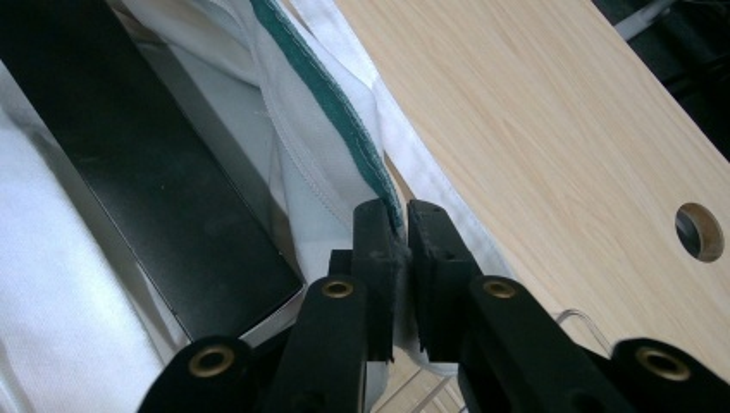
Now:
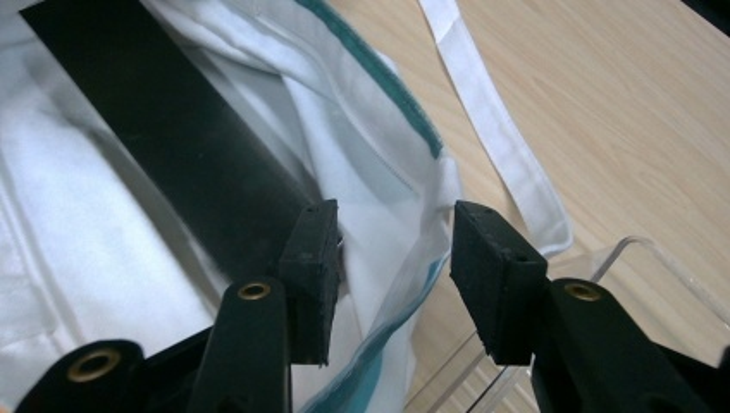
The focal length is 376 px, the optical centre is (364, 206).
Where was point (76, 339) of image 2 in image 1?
[1, 376]
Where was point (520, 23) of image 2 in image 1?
[496, 64]
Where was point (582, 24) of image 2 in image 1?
[552, 73]
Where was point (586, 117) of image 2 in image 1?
[545, 165]
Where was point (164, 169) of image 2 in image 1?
[120, 200]
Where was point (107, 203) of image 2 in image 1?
[50, 222]
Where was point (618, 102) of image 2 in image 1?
[576, 153]
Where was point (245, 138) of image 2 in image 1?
[211, 173]
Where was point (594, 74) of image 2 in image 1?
[557, 124]
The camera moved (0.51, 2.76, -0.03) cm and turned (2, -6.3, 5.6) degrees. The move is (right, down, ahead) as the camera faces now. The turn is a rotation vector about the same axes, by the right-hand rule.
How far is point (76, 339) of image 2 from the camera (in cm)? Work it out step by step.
Same point in image 1: (1, 376)
Lens distortion: small
Without the rotation = (1, 376) rotated by (-2, 6.3, -5.6) degrees = (85, 406)
Disparity in y = 406 - 339 = 67 px
Pixels from centre = 406 - 206 = 200 px
Depth = (focal length * move down - pixels from centre * move ahead) / disparity = (376 * 2.76 - 200 * (-0.03)) / 67 = (1037.76 - (-6)) / 67 = 1043.76 / 67 = 15.6 cm
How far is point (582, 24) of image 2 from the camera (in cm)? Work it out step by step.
Same point in image 1: (552, 73)
Lens distortion: small
Without the rotation = (552, 73) rotated by (-2, 6.3, -5.6) degrees = (590, 59)
Disparity in y = 59 - 24 = 35 px
Pixels from centre = 59 - 206 = -147 px
Depth = (focal length * move down - pixels from centre * move ahead) / disparity = (376 * 2.76 - (-147) * (-0.03)) / 35 = (1037.76 - 4.41) / 35 = 1033.35 / 35 = 29.5 cm
